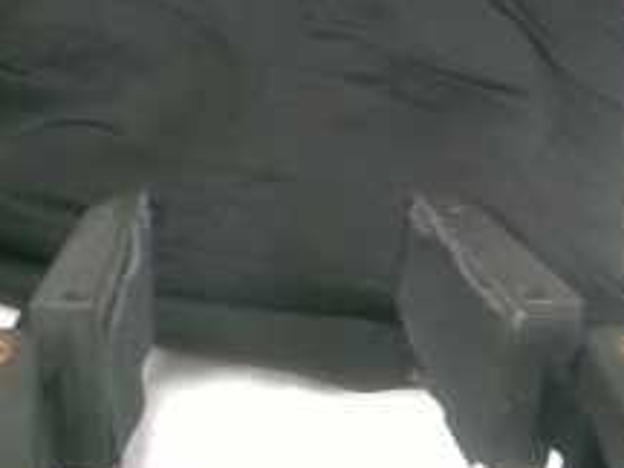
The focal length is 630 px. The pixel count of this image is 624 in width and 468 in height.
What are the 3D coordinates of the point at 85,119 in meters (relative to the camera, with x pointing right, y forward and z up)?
(-0.052, 0.137, 0.026)

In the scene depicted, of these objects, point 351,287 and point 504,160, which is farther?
point 504,160

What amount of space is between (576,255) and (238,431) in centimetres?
9.2

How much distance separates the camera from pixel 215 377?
0.362 ft

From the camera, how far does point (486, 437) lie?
0.07 meters

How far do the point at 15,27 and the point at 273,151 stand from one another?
75mm

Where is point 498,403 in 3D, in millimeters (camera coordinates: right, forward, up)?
(19, 72, -18)

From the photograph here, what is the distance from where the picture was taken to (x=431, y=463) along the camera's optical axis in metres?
0.13

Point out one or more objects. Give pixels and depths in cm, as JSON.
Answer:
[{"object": "black garment", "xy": [255, 76], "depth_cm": 16.4}, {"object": "white desk", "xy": [299, 466], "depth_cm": 12.4}]

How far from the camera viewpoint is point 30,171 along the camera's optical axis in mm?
121

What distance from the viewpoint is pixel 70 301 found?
0.218 feet

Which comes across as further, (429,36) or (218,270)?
(429,36)

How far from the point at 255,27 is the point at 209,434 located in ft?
0.36

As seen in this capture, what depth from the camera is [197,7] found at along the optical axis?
171 millimetres

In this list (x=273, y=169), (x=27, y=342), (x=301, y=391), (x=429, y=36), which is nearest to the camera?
(x=27, y=342)

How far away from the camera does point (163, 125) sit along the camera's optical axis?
0.14 metres

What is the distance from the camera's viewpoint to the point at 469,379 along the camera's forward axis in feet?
0.25

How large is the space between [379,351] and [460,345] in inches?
1.66
